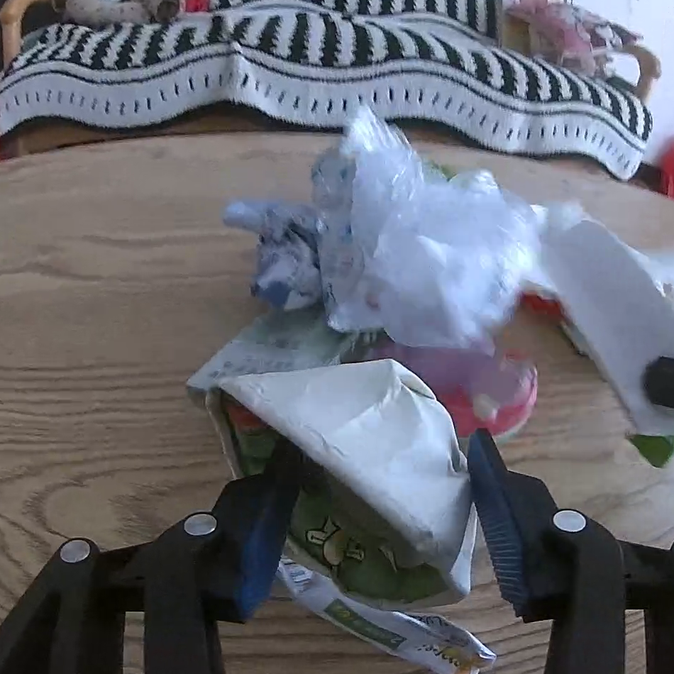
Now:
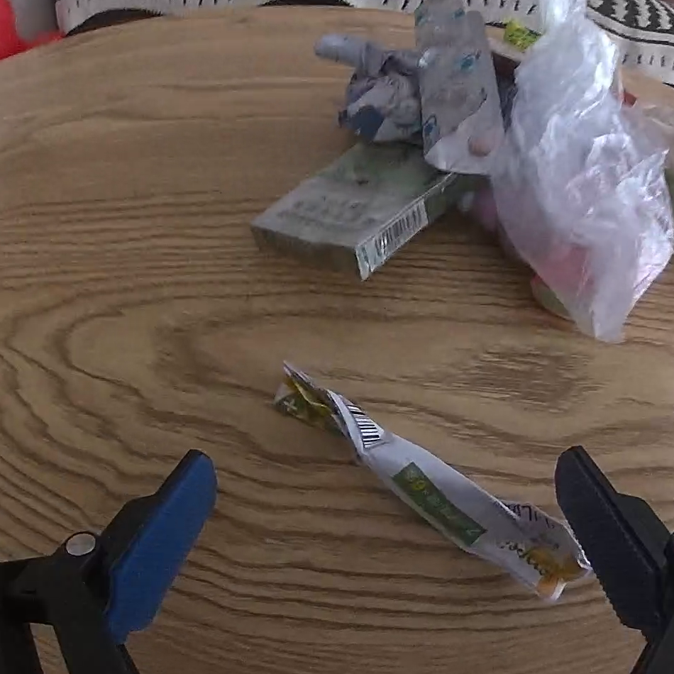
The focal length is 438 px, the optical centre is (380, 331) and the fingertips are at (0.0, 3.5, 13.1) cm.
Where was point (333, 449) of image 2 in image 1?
[274, 591]
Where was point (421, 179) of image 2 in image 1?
[331, 341]
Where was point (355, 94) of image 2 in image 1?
[264, 263]
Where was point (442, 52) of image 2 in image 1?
[333, 215]
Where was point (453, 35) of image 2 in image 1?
[340, 197]
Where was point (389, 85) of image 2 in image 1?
[292, 256]
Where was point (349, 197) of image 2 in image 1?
[272, 357]
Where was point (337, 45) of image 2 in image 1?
[242, 213]
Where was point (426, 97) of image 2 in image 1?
[323, 265]
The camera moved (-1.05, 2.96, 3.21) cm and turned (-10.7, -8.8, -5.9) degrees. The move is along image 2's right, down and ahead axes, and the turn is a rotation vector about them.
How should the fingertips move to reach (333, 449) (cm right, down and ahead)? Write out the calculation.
Same point in image 1: (274, 591)
Lens distortion: too large to triangulate
Depth by eye ≈ 12.9 cm
Right of the camera = (x - centre x) · depth / focal length = (333 - 380) · 12.9 / 438 = -1.4 cm
Down from the camera = (y - centre y) · depth / focal length = (449 - 331) · 12.9 / 438 = 3.5 cm
Offset = (right, down, depth) - fingertips = (-1.4, 3.5, 12.9) - (0.0, 3.5, 13.1) = (-1.4, 0.0, -0.2) cm
If I closed now, would that point be between the fingertips? yes
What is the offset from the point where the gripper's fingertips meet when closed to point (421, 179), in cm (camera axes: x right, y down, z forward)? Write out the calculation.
Same point in image 1: (331, 341)
Lens distortion: too large to triangulate
Depth by eye ≈ 16.1 cm
Right of the camera ≈ 1.6 cm
Down from the camera ≈ -5.8 cm
Offset = (right, down, depth) - fingertips = (1.6, -5.8, 16.1) - (0.0, 3.5, 13.1) = (1.6, -9.3, 3.0) cm
If I closed now, would that point be between the fingertips? no
